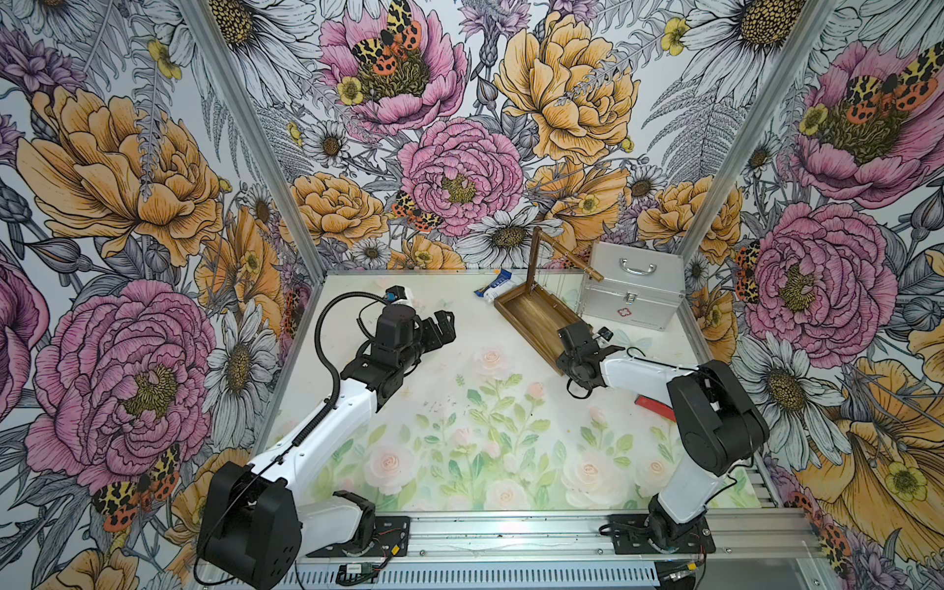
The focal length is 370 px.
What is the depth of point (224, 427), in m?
0.819
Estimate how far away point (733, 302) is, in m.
1.002
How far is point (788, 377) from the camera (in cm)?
82.3
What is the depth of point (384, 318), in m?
0.611
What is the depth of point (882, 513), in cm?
63.2
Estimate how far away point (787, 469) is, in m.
0.825
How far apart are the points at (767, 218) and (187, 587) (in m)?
1.446
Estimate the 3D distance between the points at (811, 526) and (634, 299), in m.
0.597
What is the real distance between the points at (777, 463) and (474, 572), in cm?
71.9
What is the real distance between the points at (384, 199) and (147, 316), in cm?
61.2
